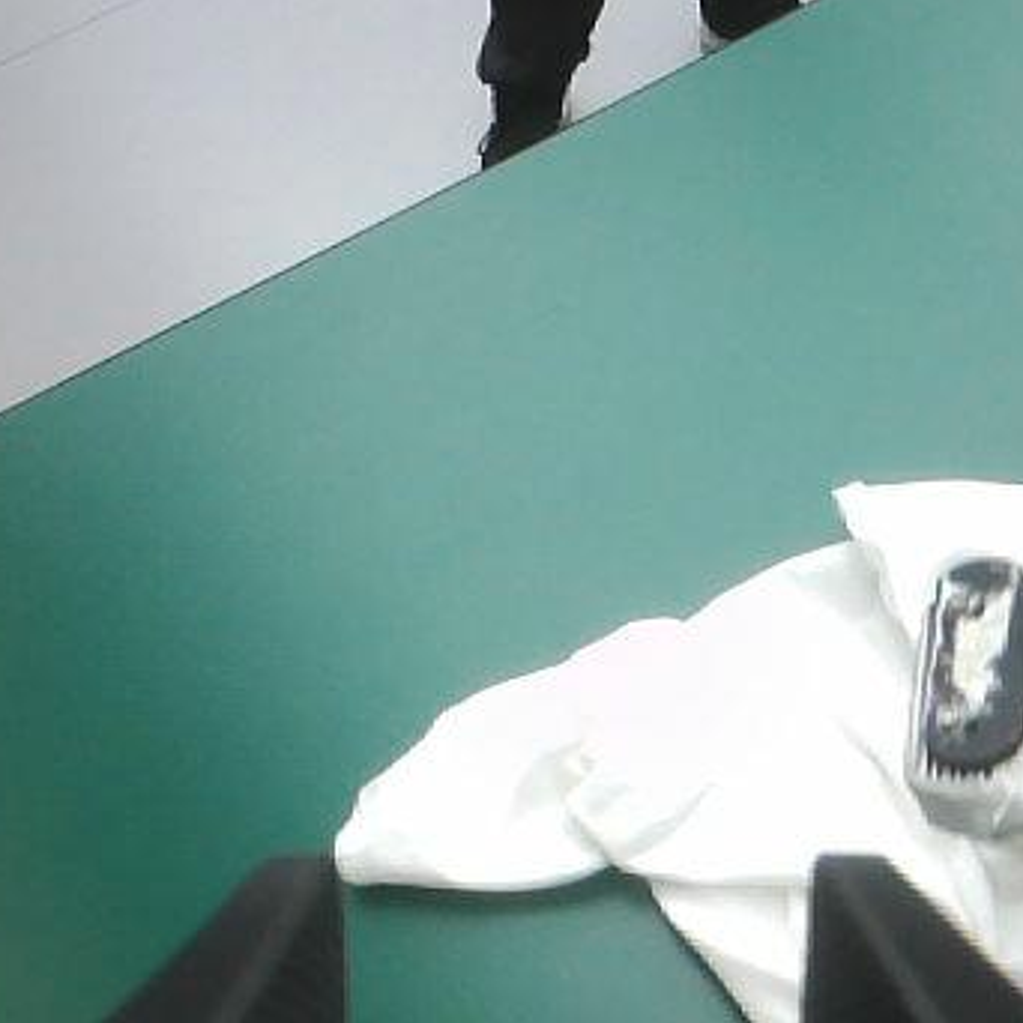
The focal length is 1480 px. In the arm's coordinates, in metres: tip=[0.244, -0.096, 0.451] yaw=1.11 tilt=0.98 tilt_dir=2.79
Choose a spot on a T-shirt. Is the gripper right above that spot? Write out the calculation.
T-shirt: pixel (674, 749)
Going straight down, the gripper lands: below the picture
Error right in the picture ~ -0.026 m
Error up in the picture ~ 0.209 m
Picture right, in the arm's axes = (cos(yaw), sin(yaw)) = (cos(1.11), sin(1.11)) = (0.445, 0.896)
Picture up, in the arm's axes = (-sin(yaw), cos(yaw)) = (-0.896, 0.445)
Move = error right * picture right + error up * picture up = -0.026 * (0.445, 0.896) + 0.209 * (-0.896, 0.445) = (-0.199, 0.070) m
Goal = tip + move = (0.244, -0.096) + (-0.199, 0.070) = (0.045, -0.026) m
Distance to move = sqrt((-0.199)**2 + 0.070**2) = 0.211 m
Lined up (within 0.02 m)? 0.211 >= 0.02, so no
